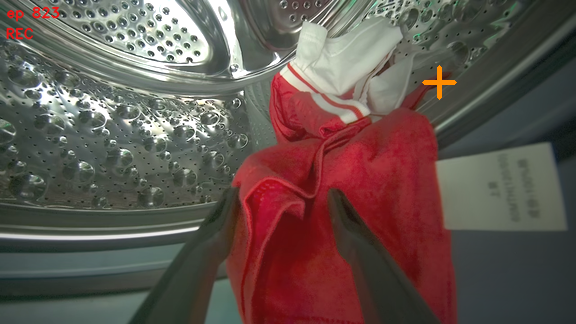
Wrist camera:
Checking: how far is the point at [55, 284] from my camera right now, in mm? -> Approximately 100 mm.
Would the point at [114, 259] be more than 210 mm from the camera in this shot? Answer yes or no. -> No.
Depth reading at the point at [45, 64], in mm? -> Approximately 221 mm.
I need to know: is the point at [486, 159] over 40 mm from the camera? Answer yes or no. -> Yes.
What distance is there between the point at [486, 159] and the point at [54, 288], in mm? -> Approximately 195 mm.
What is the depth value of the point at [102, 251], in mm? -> Approximately 112 mm.
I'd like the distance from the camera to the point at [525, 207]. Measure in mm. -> Approximately 67 mm.
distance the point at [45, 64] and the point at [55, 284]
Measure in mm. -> Approximately 252 mm.
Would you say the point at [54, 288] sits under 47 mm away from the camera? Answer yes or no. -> No.
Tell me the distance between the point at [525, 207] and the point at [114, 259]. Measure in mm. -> Approximately 178 mm.
